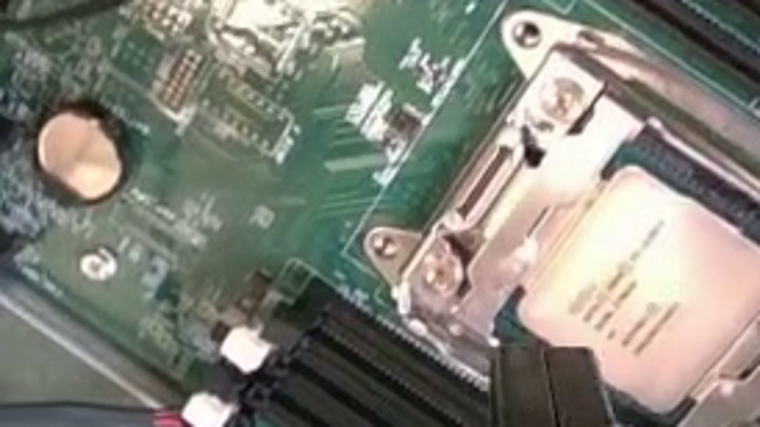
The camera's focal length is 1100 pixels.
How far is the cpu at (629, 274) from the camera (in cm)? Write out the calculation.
Physical size ~ 3.9 cm
Edge pixels: (569, 227), (726, 351)
Size in the image = sqrt((726 - 569)**2 + (351 - 227)**2) = 200 px
Distance from the camera = focal length * physical size / size in the image = 1100 * 3.9 / 200 = 21.4 cm
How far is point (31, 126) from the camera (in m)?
0.24
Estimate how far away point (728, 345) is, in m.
0.21
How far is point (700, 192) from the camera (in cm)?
20.5
